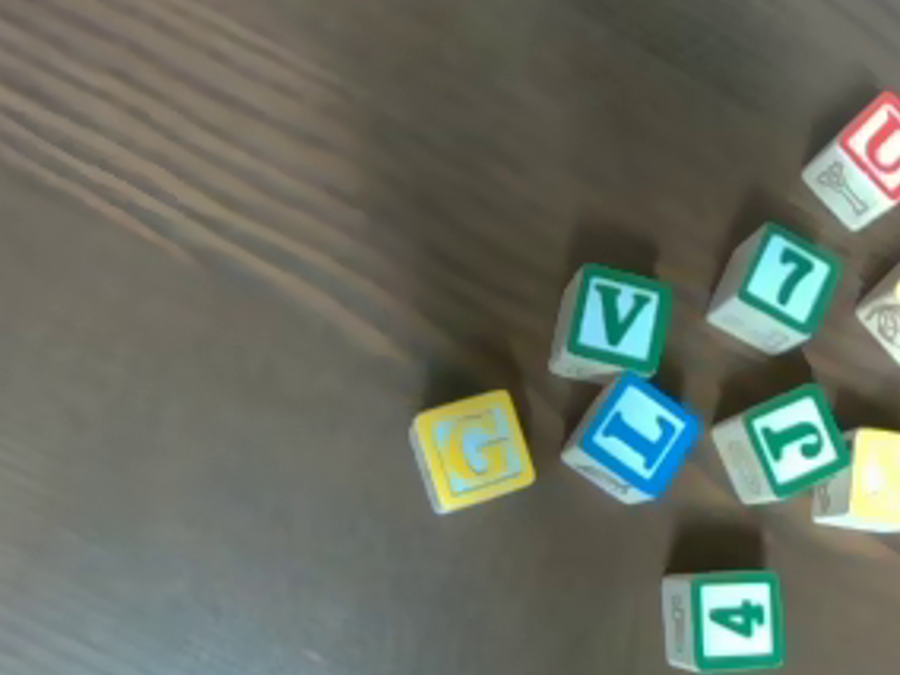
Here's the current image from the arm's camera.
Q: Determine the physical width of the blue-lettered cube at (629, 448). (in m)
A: 0.034 metres.
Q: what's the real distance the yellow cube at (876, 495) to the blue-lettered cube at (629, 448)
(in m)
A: 0.086 metres.
